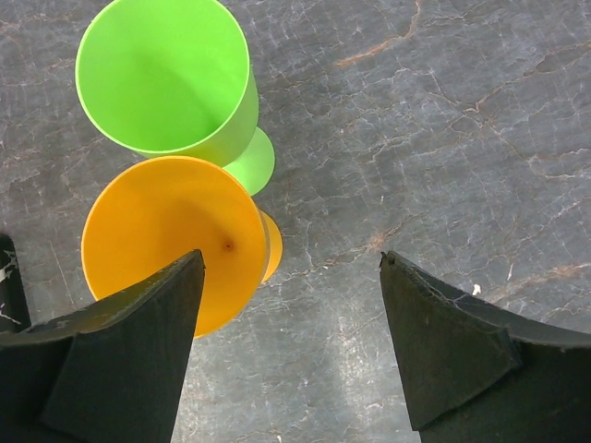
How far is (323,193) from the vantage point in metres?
0.33

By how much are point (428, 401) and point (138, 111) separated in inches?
7.92

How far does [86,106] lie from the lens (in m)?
0.17

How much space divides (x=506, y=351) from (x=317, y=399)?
0.920ft

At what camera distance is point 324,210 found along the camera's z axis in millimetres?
324

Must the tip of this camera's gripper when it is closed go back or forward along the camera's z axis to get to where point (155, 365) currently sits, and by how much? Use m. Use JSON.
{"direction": "back", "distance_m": 0.052}

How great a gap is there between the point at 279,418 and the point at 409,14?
0.39 meters

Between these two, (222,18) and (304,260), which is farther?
(304,260)

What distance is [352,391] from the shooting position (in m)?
0.31

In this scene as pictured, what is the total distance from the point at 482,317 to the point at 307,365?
0.25m

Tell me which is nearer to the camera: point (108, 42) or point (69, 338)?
point (69, 338)

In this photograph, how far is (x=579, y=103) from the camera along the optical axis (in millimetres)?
324

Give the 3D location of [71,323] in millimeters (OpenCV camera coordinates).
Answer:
(-49, 22, 78)

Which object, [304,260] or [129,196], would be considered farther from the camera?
[304,260]

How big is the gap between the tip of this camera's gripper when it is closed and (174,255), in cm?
10.0

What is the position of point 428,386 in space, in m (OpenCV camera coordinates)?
(0.036, 0.045, 0.098)

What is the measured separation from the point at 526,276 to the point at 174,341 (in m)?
0.31

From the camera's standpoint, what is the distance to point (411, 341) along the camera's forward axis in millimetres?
111

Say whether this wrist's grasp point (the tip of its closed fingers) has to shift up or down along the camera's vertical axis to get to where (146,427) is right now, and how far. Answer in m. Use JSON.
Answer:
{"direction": "down", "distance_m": 0.036}

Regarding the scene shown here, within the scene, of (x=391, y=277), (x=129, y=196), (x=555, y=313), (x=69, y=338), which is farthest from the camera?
(x=555, y=313)

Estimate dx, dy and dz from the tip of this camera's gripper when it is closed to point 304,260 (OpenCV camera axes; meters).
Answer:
(0.010, 0.017, 0.171)

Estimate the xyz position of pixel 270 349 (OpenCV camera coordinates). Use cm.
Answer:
(-2.2, 11.1, 31.5)

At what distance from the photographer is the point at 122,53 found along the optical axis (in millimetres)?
189

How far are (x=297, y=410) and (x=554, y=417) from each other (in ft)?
0.94

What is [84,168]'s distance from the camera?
0.34 meters

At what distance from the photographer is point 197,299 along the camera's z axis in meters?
0.14

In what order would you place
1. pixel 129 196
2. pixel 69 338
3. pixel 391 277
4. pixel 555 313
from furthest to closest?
pixel 555 313 → pixel 129 196 → pixel 391 277 → pixel 69 338
